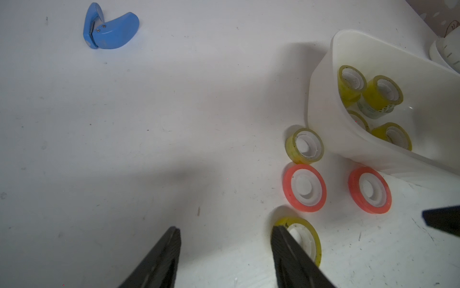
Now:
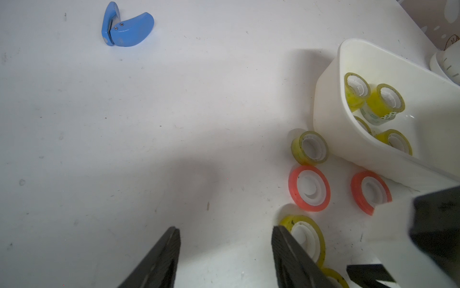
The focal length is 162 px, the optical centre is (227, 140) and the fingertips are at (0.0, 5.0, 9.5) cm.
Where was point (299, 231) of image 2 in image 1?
[294, 233]
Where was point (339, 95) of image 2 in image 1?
[333, 90]
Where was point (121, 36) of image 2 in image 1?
[104, 38]
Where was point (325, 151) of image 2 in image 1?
[321, 148]
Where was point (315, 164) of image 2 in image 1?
[310, 162]
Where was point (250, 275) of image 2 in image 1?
[244, 281]
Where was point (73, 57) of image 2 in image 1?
[56, 62]
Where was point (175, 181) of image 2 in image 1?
[164, 187]
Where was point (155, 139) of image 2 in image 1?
[143, 143]
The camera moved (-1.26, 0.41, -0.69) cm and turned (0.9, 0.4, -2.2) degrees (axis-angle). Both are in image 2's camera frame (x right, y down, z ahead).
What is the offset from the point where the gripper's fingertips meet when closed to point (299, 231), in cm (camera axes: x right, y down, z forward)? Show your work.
In image 1: (294, 233)
Lens distortion: small
Corrected for the turn = (294, 233) rotated by (-0.9, -0.4, 2.2) degrees = (290, 239)
Disparity in x = 290 - 299 = -9 px, too small to triangulate
Estimated depth ~ 18.0 cm
Right of the camera ~ 8.1 cm
Down from the camera ~ 9.4 cm
Offset = (right, down, depth) - fingertips = (8.1, 9.4, 18.0) - (0.0, 5.0, 9.5) = (8.1, 4.4, 8.5) cm
Between the fingers? no
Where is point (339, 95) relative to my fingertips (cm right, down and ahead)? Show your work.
In image 1: (333, 90)
Lens distortion: small
Corrected for the turn = (333, 90) rotated by (-0.9, -0.4, 2.2) degrees = (333, 97)
Disparity in x = 333 - 339 = -6 px, too small to triangulate
Estimated depth ~ 18.1 cm
Right of the camera ~ 12.6 cm
Down from the camera ~ -4.8 cm
Offset = (right, down, depth) - fingertips = (12.6, -4.8, 18.1) - (0.0, 5.0, 9.5) = (12.6, -9.8, 8.6) cm
Between the fingers? no
